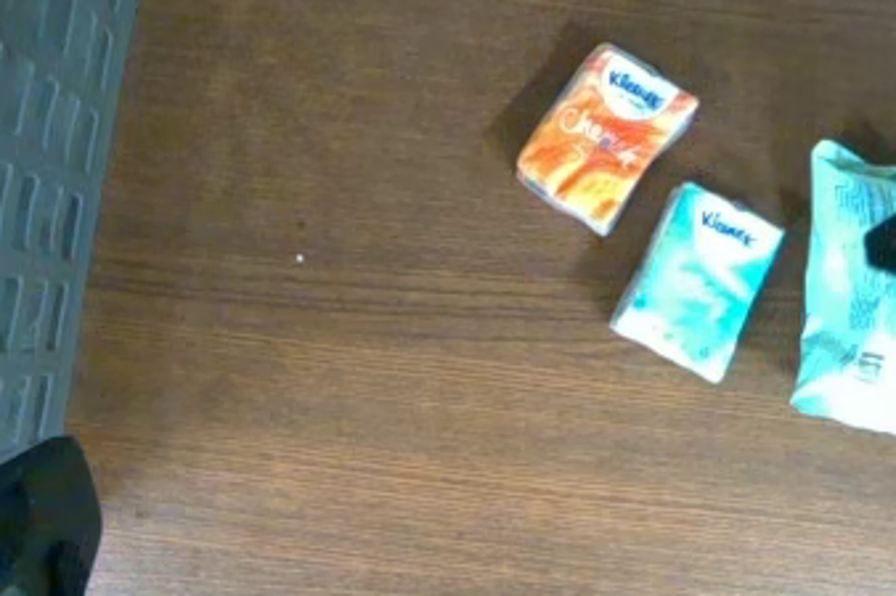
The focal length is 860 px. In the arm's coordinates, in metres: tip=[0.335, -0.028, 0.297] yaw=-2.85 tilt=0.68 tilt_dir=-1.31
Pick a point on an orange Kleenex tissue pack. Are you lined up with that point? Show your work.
Orange Kleenex tissue pack: pixel (616, 120)
Spot straight below the gripper: (506, 399)
Gap right in the image ≈ 0.049 m
Gap up in the image ≈ 0.126 m
Image right, in the arm's axes = (cos(yaw), sin(yaw)) = (cos(-2.85), sin(-2.85)) = (-0.958, -0.287)
Image up, in the arm's axes = (-sin(yaw), cos(yaw)) = (0.287, -0.958)
Move = gap right * image right + gap up * image up = 0.049 * (-0.958, -0.287) + 0.126 * (0.287, -0.958) = (-0.011, -0.135) m
Goal = tip + move = (0.335, -0.028) + (-0.011, -0.135) = (0.324, -0.163) m
Length of the move = sqrt((-0.011)^2 + (-0.135)^2) = 0.135 m
Lined up (within 0.02 m)? 0.135 >= 0.02, so no
